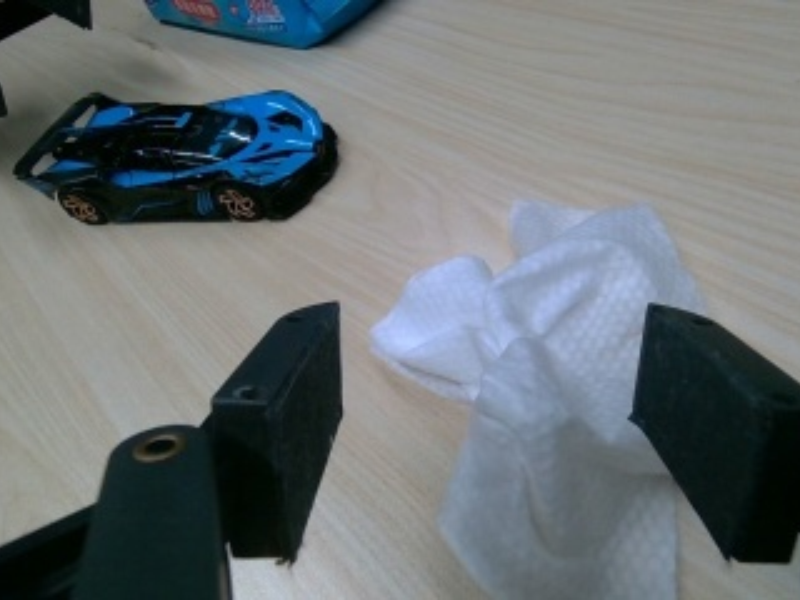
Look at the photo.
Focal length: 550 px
Q1. Would the lens need a shorter focus distance for the car than for the wipe?
A1. No.

Q2. In a copy of this image mirrored top-to-bottom, is the wipe to the left or right of the car?
A2. Right.

Q3. Where, left or right, would the wipe be in a left-right mirrored copy of the picture?
A3. Left.

Q4. Someone directly behind the camera, looking where it looks, wants to face the car. Should they turn right or left?
A4. Left.

Q5. Would a stick that only spans the distance from the camera to the car be long enough to touch the wipe from the camera?
A5. Yes.

Q6. Suppose the wrist-camera picture is spun 180 degrees. Of the car or the wipe, which ends up closer to the image's top?
A6. The wipe.

